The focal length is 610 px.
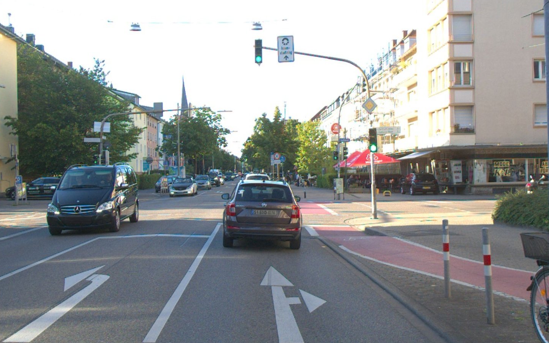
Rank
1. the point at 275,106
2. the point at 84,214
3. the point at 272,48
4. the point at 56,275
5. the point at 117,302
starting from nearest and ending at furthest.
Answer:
the point at 117,302
the point at 56,275
the point at 84,214
the point at 272,48
the point at 275,106

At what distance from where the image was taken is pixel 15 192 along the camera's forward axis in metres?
40.8

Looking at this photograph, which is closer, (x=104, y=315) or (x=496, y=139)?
(x=104, y=315)

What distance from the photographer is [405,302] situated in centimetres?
760

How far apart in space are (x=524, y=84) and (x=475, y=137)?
4.49 m

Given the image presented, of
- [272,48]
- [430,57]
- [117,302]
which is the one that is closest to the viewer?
[117,302]

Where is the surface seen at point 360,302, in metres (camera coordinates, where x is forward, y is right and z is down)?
(7.62, 1.06, 1.54)

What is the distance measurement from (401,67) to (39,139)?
98.2 feet

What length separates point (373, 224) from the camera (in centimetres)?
1985

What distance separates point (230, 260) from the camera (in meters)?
11.7

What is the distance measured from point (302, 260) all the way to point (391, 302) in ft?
13.4

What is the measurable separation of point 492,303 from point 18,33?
55.7 metres

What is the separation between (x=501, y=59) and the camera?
39.5m

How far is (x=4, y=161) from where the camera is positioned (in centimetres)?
4665

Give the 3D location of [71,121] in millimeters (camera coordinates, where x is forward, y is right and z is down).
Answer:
(45713, -15149, -3535)

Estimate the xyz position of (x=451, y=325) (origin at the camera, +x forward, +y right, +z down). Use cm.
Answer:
(631, 181, 150)

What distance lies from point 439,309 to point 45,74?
44.7 m

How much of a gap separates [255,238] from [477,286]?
17.3ft

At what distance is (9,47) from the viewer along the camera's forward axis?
48095mm

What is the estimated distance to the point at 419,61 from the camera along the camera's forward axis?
4595 cm

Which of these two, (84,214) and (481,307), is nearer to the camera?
(481,307)

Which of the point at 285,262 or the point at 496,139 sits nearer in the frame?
the point at 285,262

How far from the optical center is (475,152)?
1549 inches
